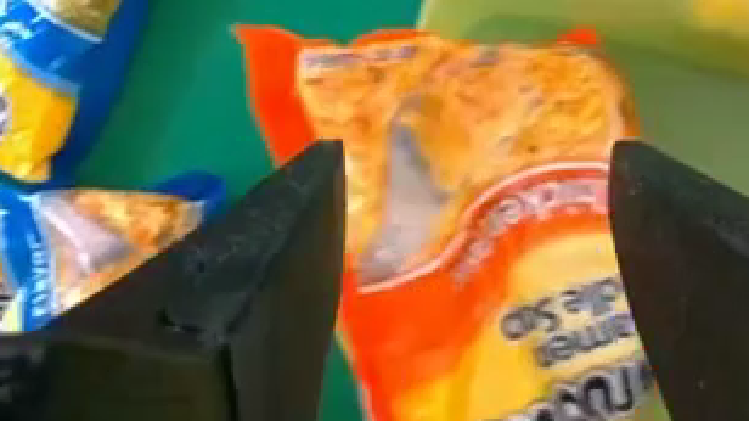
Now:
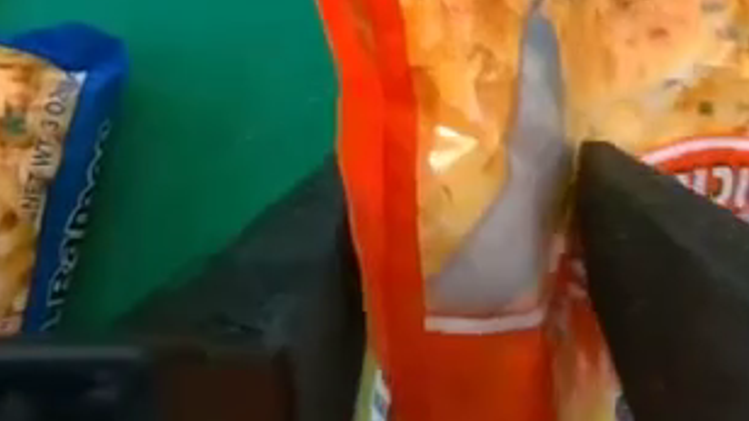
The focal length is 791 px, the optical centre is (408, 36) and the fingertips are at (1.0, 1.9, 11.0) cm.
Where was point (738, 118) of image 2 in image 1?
[555, 150]
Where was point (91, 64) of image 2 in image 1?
[206, 194]
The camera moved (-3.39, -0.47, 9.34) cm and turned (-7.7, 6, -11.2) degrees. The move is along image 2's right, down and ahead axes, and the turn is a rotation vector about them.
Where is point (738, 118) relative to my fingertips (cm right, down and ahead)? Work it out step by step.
In image 1: (555, 150)
Lens distortion: small
Without the rotation = (555, 150) rotated by (7.7, -6, 11.2) degrees = (456, 60)
Disparity in x = 456 − 738 = -282 px
Pixels from centre = 456 − 408 = 48 px
Depth = (focal length × move right − pixels from centre × move ahead) ÷ disparity = (791 × (-3.39) − 48 × 9.34) ÷ (-282) = (-2681.49 − 448.32) ÷ (-282) = -3129.81 ÷ (-282) = 11.1 cm
Right of the camera = (x − centre x) × depth ÷ focal length = (738 − 408) × 11.1 ÷ 791 = 4.6 cm
Down from the camera = (y − centre y) × depth ÷ focal length = (118 − 36) × 11.1 ÷ 791 = 1.2 cm
Offset = (right, down, depth) − fingertips = (4.6, 1.2, 11.1) − (1.0, 1.9, 11.0) = (3.6, -0.7, 0.1) cm
Is that point where the fingertips would close? maybe
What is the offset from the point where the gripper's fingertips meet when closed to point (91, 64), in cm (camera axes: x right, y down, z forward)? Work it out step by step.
In image 1: (206, 194)
Lens distortion: small
Without the rotation = (206, 194) rotated by (7.7, -6, 11.2) degrees = (102, 39)
Disparity in y = 39 − 64 = -25 px
Pixels from centre = 39 − 36 = 3 px
Depth = (focal length × move down − pixels from centre × move ahead) ÷ disparity = (791 × (-0.47) − 3 × 9.34) ÷ (-25) = (-371.77 − 28.02) ÷ (-25) = -399.79 ÷ (-25) = 16.0 cm
Right of the camera = (x − centre x) × depth ÷ focal length = (91 − 408) × 16.0 ÷ 791 = -6.4 cm
Down from the camera = (y − centre y) × depth ÷ focal length = (64 − 36) × 16.0 ÷ 791 = 0.6 cm
Offset = (right, down, depth) − fingertips = (-6.4, 0.6, 16.0) − (1.0, 1.9, 11.0) = (-7.4, -1.3, 5.0) cm
Is that point where the fingertips would close? no
